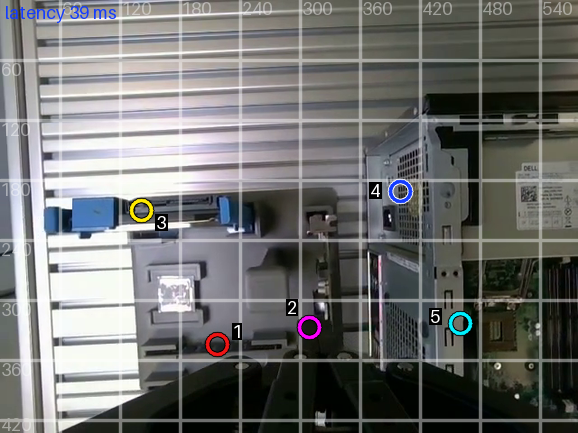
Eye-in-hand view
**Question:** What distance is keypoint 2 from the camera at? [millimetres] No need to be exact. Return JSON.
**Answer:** {"estimate_mm": 150}

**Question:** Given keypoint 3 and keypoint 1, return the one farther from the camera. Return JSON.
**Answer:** {"estimate": "keypoint 1"}

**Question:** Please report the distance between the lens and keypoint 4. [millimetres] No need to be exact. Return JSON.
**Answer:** {"estimate_mm": 306}

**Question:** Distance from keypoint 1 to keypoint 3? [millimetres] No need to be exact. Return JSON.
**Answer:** {"estimate_mm": 197}

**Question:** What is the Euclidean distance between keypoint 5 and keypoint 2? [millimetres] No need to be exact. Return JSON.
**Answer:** {"estimate_mm": 110}

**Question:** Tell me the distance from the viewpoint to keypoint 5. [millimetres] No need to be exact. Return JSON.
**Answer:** {"estimate_mm": 209}

